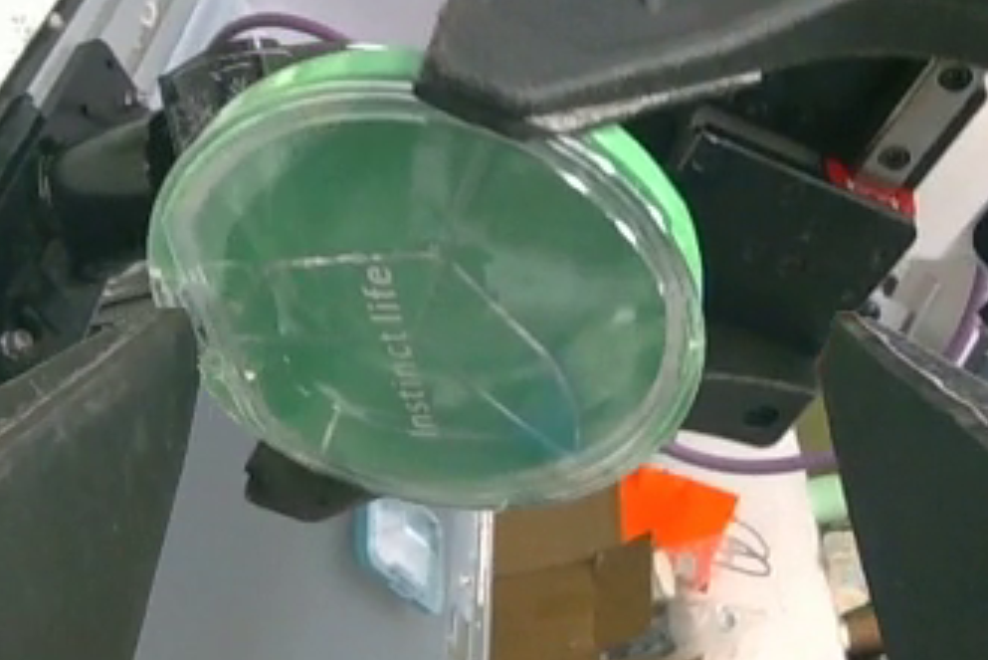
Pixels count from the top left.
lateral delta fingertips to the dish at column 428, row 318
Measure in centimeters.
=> 1.1 centimeters to the left
